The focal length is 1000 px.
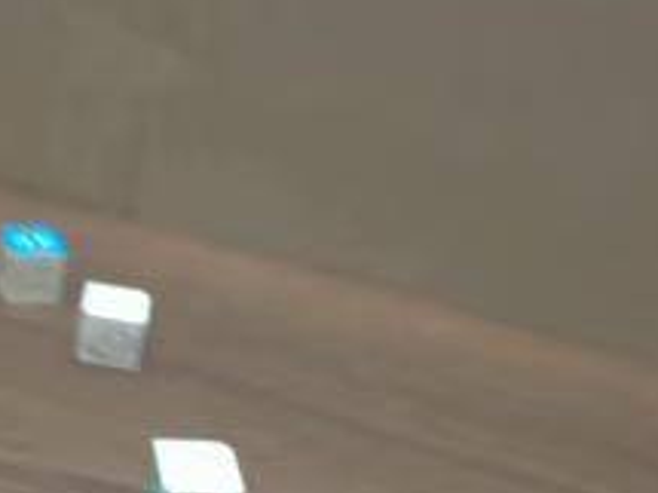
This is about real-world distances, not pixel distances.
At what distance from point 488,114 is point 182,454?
0.308 m

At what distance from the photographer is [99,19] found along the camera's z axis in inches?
24.00

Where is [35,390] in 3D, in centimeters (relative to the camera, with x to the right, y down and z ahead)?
(-13.5, 6.6, 44.7)

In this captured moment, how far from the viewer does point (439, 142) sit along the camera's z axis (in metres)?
0.610

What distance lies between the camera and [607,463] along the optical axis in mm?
519

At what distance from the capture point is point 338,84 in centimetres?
60.5

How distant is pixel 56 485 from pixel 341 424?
14.9cm

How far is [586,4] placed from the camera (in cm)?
57.2

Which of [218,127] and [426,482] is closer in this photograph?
[426,482]

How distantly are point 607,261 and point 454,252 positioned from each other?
9.1 cm

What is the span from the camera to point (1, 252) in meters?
0.508

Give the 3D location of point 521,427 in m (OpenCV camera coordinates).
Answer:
(0.098, 0.093, 0.529)

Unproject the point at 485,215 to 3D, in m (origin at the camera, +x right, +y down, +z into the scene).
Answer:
(0.094, -0.019, 0.623)

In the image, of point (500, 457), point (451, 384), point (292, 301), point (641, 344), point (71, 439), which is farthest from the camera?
point (641, 344)

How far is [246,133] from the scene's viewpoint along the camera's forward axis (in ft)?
2.046

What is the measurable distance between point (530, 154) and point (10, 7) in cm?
33.7

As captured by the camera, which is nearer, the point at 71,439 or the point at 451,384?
the point at 71,439

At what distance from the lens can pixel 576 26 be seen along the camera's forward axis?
57.7 cm

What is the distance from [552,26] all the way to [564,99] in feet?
0.143

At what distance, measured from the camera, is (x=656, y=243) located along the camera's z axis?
0.616m

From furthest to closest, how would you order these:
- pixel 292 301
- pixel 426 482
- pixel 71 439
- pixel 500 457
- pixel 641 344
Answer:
1. pixel 641 344
2. pixel 292 301
3. pixel 500 457
4. pixel 426 482
5. pixel 71 439

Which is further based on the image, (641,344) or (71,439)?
(641,344)

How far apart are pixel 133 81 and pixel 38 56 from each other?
0.065 metres
